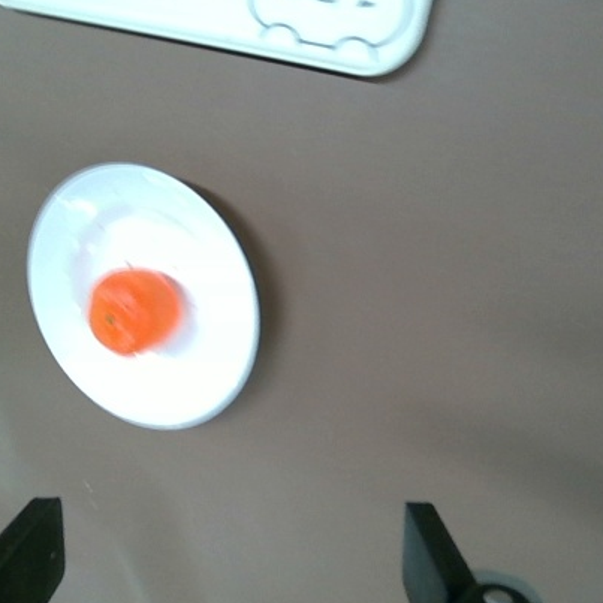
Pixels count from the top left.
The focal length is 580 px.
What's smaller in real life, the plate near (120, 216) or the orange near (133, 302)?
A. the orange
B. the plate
A.

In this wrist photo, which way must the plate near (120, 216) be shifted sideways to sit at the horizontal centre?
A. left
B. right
B.

